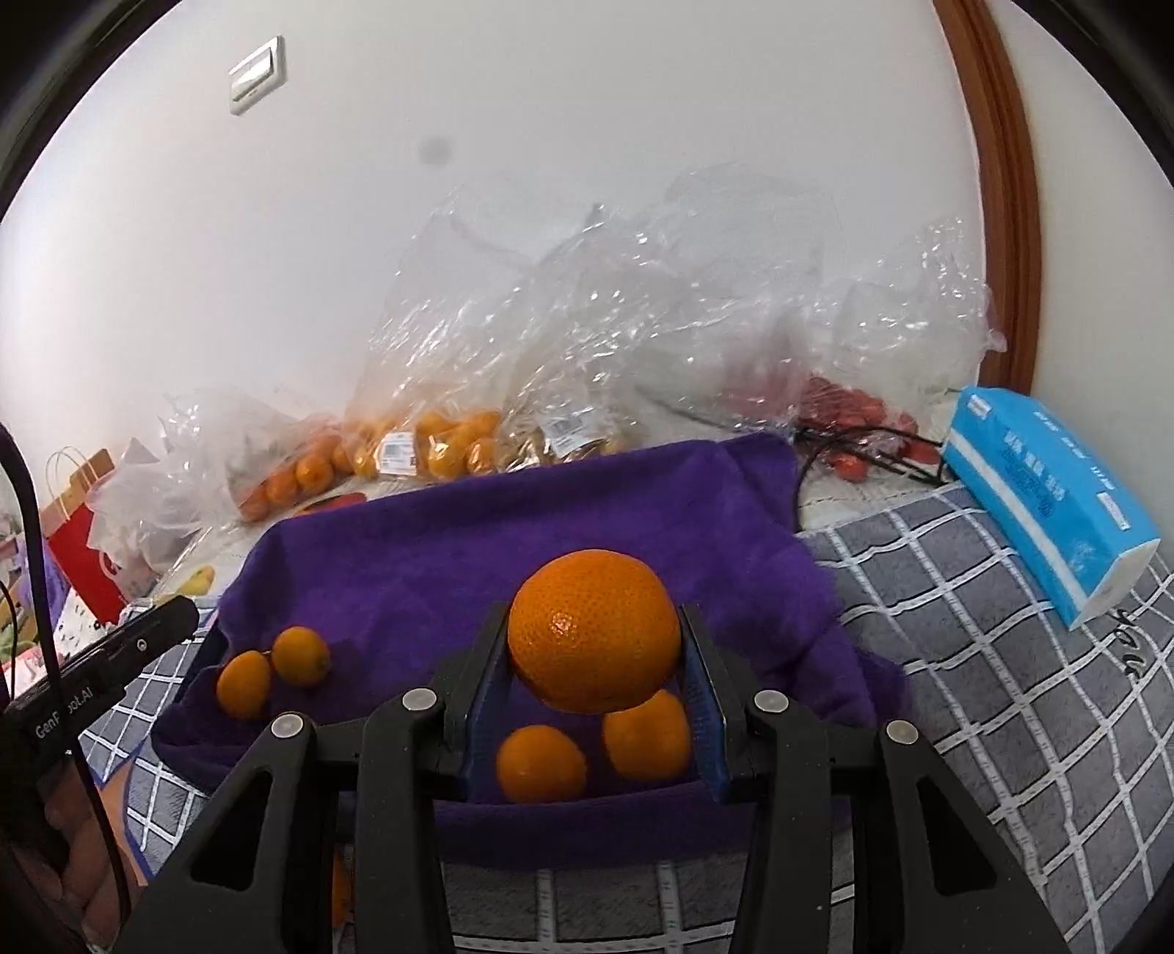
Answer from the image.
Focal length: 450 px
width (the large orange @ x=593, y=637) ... 4.0 cm
